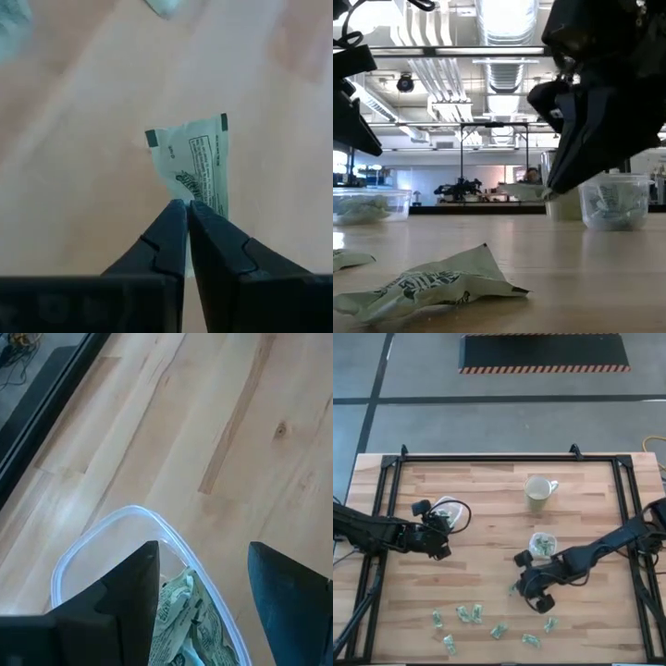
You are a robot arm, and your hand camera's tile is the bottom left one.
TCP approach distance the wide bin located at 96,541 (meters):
0.14
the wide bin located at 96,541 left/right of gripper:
left
